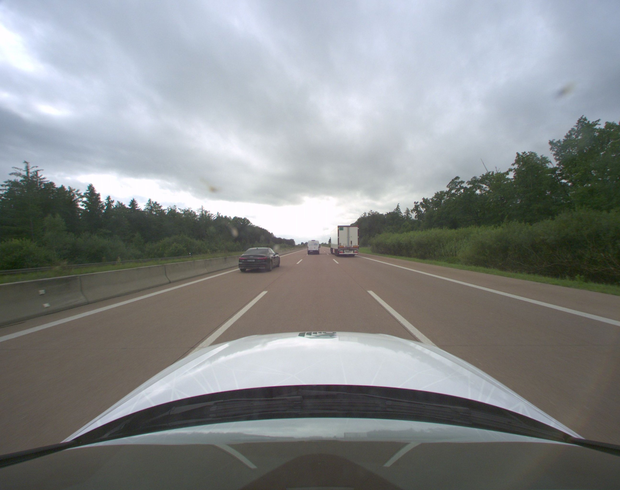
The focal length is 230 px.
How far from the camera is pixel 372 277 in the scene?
10.7 metres

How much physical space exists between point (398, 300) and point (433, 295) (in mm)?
1373

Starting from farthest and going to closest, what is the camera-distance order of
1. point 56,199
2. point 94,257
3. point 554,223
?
point 56,199
point 94,257
point 554,223

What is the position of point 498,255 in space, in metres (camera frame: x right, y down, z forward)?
(12.77, 0.80, 16.13)

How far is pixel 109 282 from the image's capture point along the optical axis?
727 cm

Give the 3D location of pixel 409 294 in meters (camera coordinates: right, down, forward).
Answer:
(2.91, 1.52, 7.07)

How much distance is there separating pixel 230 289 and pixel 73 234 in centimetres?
4787

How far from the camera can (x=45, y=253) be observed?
34.5 metres

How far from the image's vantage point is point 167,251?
6716 centimetres

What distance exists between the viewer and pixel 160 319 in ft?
16.2

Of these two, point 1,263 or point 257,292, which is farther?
point 1,263

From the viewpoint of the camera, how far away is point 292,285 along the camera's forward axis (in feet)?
29.2

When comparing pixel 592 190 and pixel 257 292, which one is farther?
pixel 592 190

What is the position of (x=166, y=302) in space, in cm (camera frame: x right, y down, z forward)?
(-409, 162, 642)

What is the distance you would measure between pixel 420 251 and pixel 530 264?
14.3 meters

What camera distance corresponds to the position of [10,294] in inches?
194

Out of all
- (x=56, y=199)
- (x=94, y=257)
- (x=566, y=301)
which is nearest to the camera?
(x=566, y=301)

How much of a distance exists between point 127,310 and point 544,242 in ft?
60.5

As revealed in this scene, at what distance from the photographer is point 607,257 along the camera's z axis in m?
10.1

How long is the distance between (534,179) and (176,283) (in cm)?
5268

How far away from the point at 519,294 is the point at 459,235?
20.8 meters

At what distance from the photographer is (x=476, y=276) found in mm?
10587
